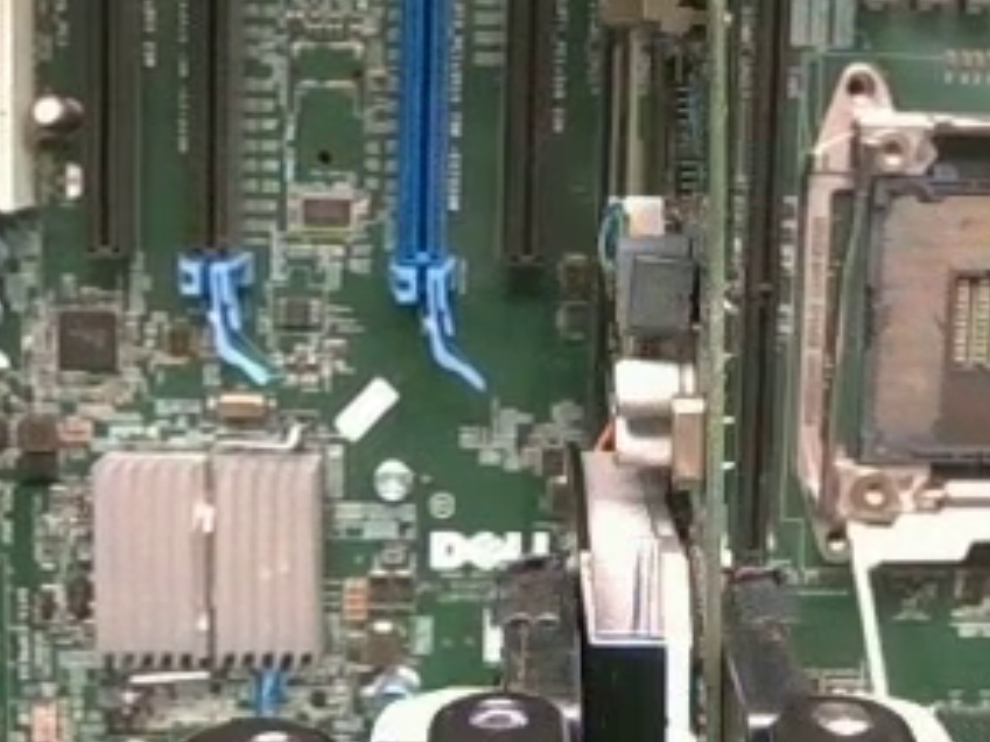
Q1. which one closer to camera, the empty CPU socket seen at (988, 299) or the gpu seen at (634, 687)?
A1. The gpu.

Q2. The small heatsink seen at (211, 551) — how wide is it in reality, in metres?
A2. 0.044 m.

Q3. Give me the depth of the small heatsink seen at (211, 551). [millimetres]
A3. 274 mm.

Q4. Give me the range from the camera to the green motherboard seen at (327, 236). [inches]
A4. 10.9 in.

